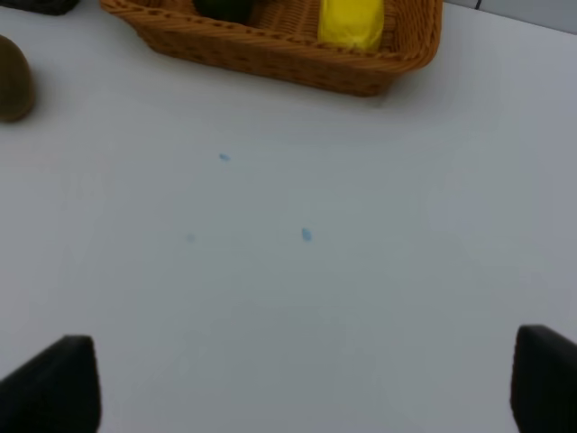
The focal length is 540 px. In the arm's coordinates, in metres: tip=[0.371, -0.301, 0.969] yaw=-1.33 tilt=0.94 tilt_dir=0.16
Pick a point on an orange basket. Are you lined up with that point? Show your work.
Orange basket: pixel (270, 54)
Going straight down, the gripper lands: below the image
Gap right in the image ≈ 0.005 m
Gap up in the image ≈ 0.334 m
Image right, in the arm's axes = (cos(yaw), sin(yaw)) = (cos(-1.33), sin(-1.33)) = (0.238, -0.971)
Image up, in the arm's axes = (-sin(yaw), cos(yaw)) = (0.971, 0.238)
Move = gap right × image right + gap up × image up = 0.005 × (0.238, -0.971) + 0.334 × (0.971, 0.238) = (0.326, 0.075) m
New position = tip + move = (0.371, -0.301) + (0.326, 0.075) = (0.697, -0.226) m
Length of the move = √(0.326² + 0.075²) = 0.335 m
Lined up (within 0.02 m)? 0.335 ≥ 0.02, so no
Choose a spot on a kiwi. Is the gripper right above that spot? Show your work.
Kiwi: pixel (13, 77)
Going straight down, the gripper lands: below the image
Gap right in the image ≈ -0.206 m
Gap up in the image ≈ 0.303 m
Image right, in the arm's axes = (cos(yaw), sin(yaw)) = (cos(-1.33), sin(-1.33)) = (0.238, -0.971)
Image up, in the arm's axes = (-sin(yaw), cos(yaw)) = (0.971, 0.238)
Move = gap right × image right + gap up × image up = -0.206 × (0.238, -0.971) + 0.303 × (0.971, 0.238) = (0.245, 0.272) m
New position = tip + move = (0.371, -0.301) + (0.245, 0.272) = (0.616, -0.029) m
Length of the move = √(0.245² + 0.272²) = 0.366 m
Lined up (within 0.02 m)? 0.366 ≥ 0.02, so no
